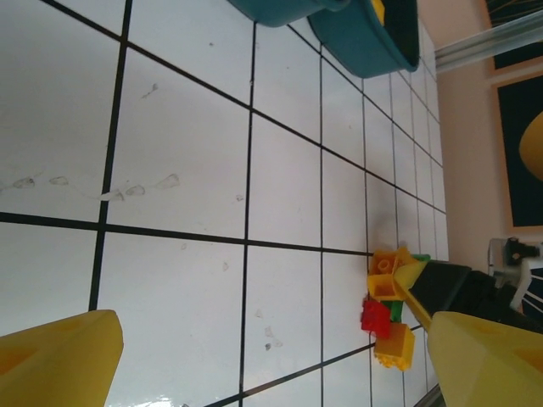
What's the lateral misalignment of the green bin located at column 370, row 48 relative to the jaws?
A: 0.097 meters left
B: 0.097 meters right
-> B
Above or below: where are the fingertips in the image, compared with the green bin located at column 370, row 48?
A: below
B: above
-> A
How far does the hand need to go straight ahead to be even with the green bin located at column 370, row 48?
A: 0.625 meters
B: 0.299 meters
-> B
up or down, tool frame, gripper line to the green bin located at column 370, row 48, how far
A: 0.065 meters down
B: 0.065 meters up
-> B
